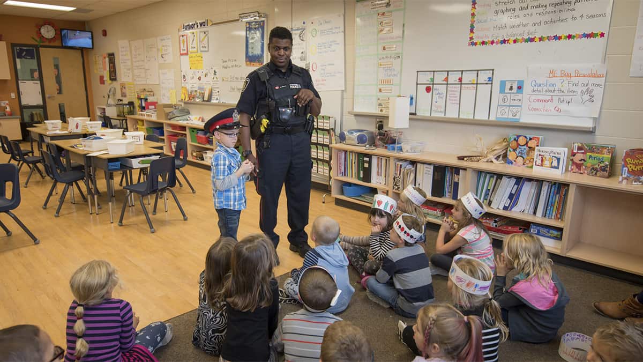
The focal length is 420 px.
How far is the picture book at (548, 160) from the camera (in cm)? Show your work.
Edges: (533, 160), (566, 160)
True span ≈ 26.6 cm
Span in the image = 566 - 533 = 33 px
Depth = focal length * true span / span in the image = 420 * 26.6 / 33 = 338.5 cm
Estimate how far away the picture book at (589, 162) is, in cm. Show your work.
Edges: (570, 154), (613, 160)
True span ≈ 33.5 cm
Span in the image = sqrt((613 - 570)^2 + (160 - 154)^2) = 43 px
Depth = focal length * true span / span in the image = 420 * 33.5 / 43 = 327.2 cm
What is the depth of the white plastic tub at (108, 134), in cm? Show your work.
Edges: (96, 133), (122, 134)
True span ≈ 33.6 cm
Span in the image = sqrt((122 - 96)^2 + (134 - 133)^2) = 26 px
Depth = focal length * true span / span in the image = 420 * 33.6 / 26 = 542.8 cm
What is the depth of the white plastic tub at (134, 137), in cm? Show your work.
Edges: (125, 136), (144, 136)
True span ≈ 23.9 cm
Span in the image = 144 - 125 = 19 px
Depth = focal length * true span / span in the image = 420 * 23.9 / 19 = 528.3 cm
